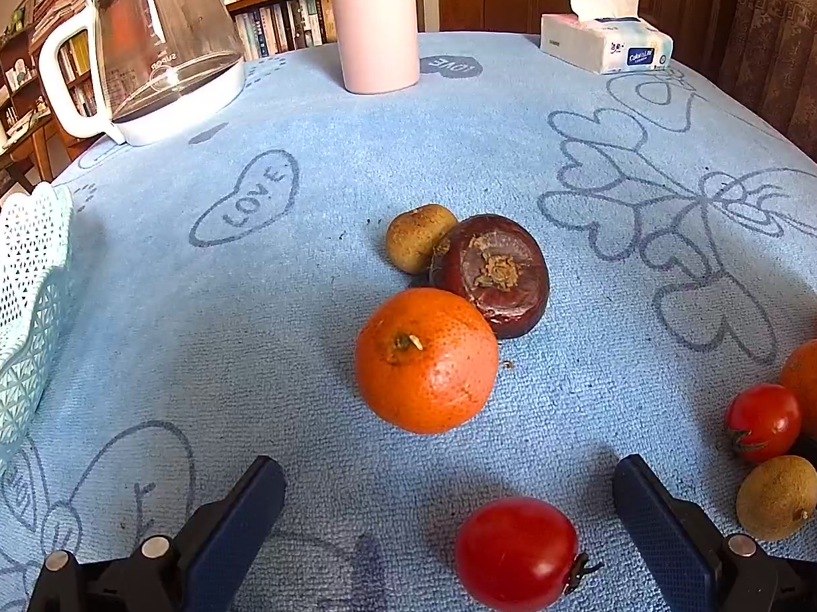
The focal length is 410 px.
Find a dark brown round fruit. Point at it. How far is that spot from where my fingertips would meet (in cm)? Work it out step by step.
Where the fingertips would meet: pixel (444, 452), depth: about 13.1 cm
Dark brown round fruit: pixel (487, 260), depth: about 12.5 cm
Ahead = object depth - fingertip depth = 12.5 - 13.1 = -0.6 cm
Right of the fingertips: about 1.4 cm
Down from the fingertips: about -6.2 cm
Total distance = sqrt(ahead^2 + right^2 + down^2) = sqrt((-0.6)^2 + 1.4^2 + (-6.2)^2) = 6.4 cm
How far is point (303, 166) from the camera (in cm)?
20.3
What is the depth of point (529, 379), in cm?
12.7
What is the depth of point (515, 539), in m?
0.079
